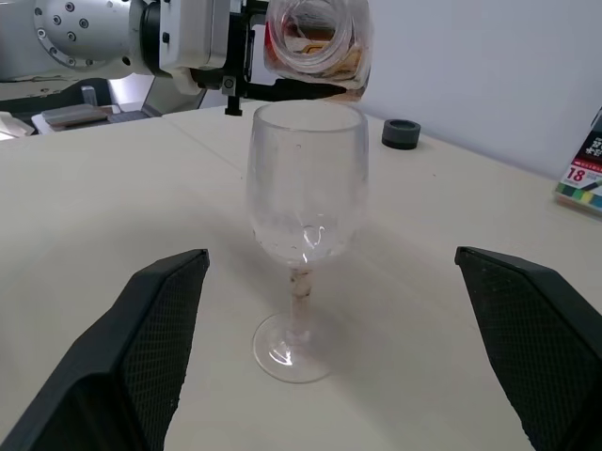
Q: Which one's further back, the drink at (345, 65) or pixel (270, 141)?
A: The drink at (345, 65).
Q: Between the drink at (345, 65) and pixel (270, 386), how far is it?
A: 21.5 centimeters.
Q: Could you estimate how much farther pixel (252, 295) is from the camera than pixel (271, 248)?
A: 11.1 centimeters.
Q: pixel (232, 163) or pixel (270, 386) nearer to camera
A: Pixel (270, 386).
